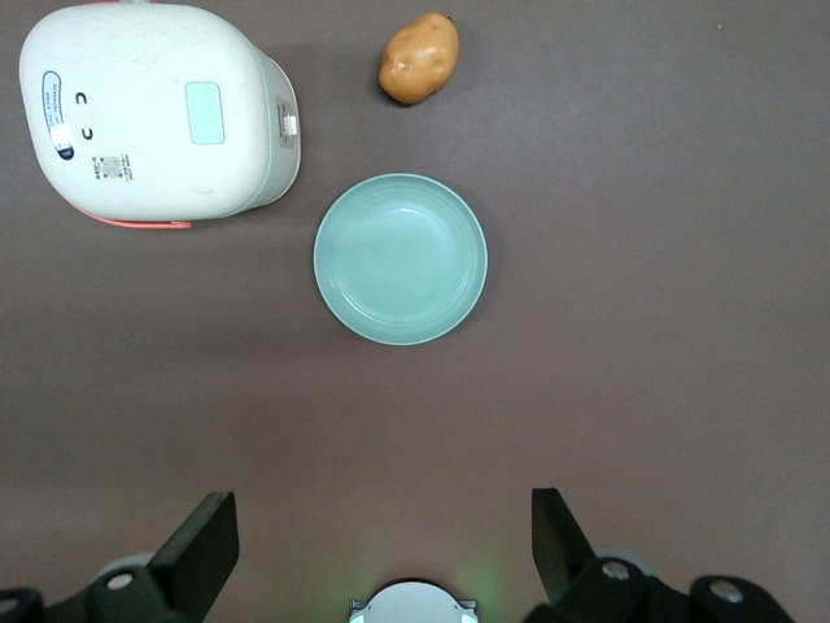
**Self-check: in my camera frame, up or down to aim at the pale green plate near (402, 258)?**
Camera frame says up.

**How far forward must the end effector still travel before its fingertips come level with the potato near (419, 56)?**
36.6 cm more.

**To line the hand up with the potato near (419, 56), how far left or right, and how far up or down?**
About 0.6 cm to the right and 25.9 cm up.

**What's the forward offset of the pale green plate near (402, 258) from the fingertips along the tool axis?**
44.4 cm in the pointing direction.

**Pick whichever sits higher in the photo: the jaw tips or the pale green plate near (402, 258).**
In the photo, the pale green plate near (402, 258) appears higher than the jaw tips.

